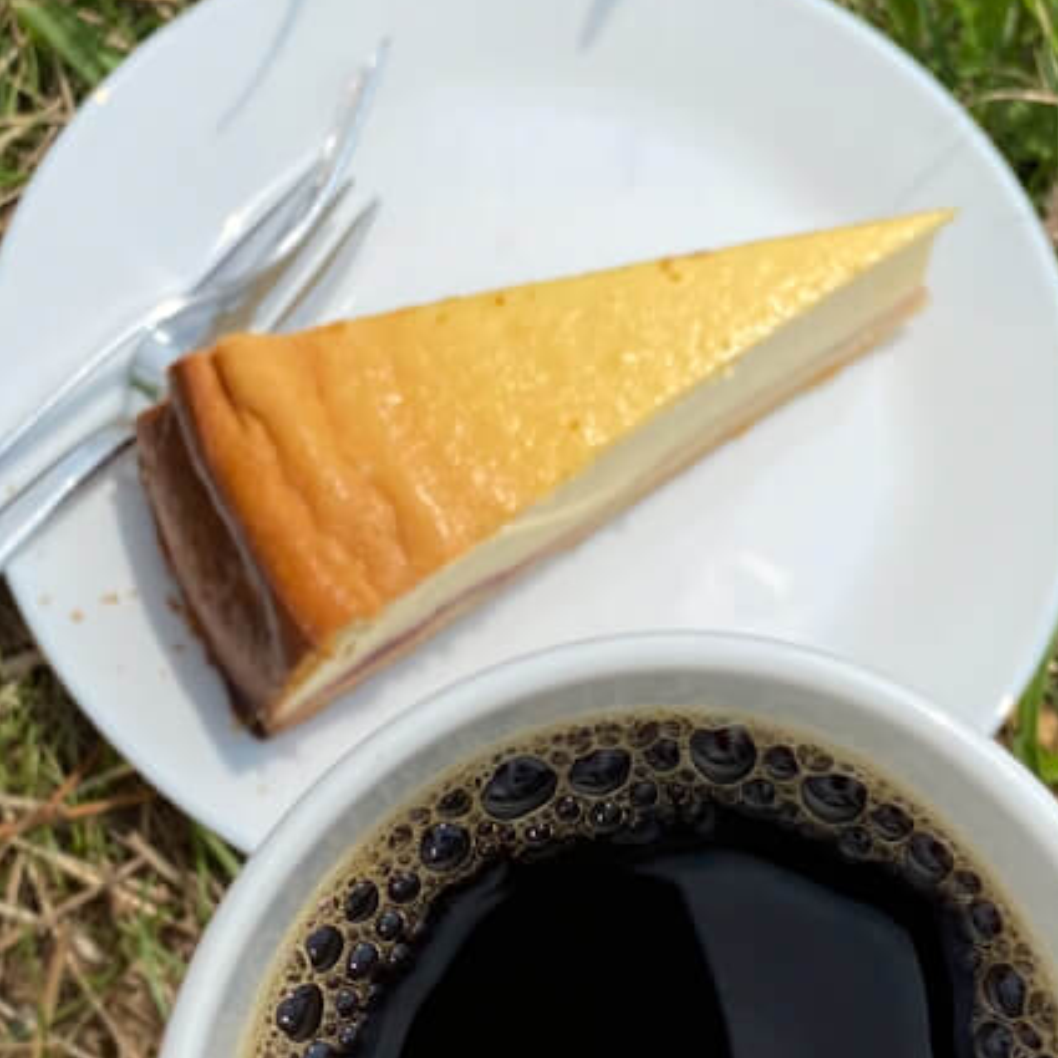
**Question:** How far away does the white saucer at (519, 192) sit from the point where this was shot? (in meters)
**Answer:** 0.416 m

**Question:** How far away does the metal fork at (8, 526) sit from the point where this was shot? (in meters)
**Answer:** 0.392 m

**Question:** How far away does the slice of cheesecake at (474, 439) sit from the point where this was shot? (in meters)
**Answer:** 0.382 m

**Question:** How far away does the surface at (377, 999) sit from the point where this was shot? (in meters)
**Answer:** 0.315 m

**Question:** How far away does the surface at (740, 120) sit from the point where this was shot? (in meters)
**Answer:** 0.417 m

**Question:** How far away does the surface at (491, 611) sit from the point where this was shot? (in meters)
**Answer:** 0.401 m

